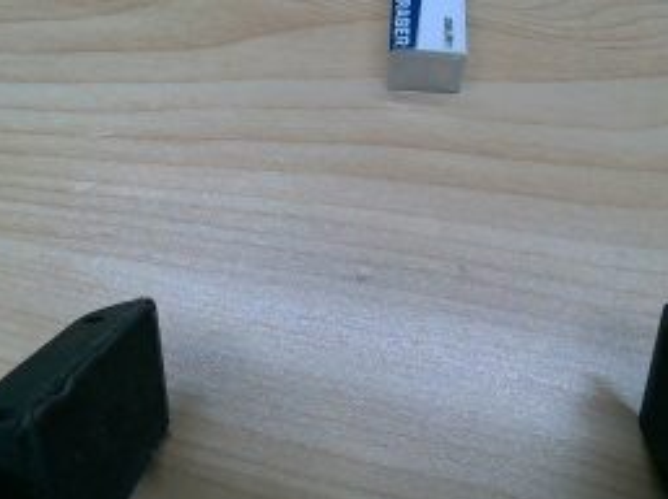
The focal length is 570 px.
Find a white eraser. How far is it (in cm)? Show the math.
Location: (427, 58)
Endpoints: (390, 43), (465, 47)
Size in pixels = √((465 − 390)² + (47 − 43)²) = 75 px
Actual size ≈ 1.7 cm
Depth = focal length × actual size ÷ size in pixels = 570 × 1.7 ÷ 75 = 12.9 cm
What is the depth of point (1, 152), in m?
0.127
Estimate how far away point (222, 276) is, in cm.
11.2
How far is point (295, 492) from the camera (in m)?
0.094
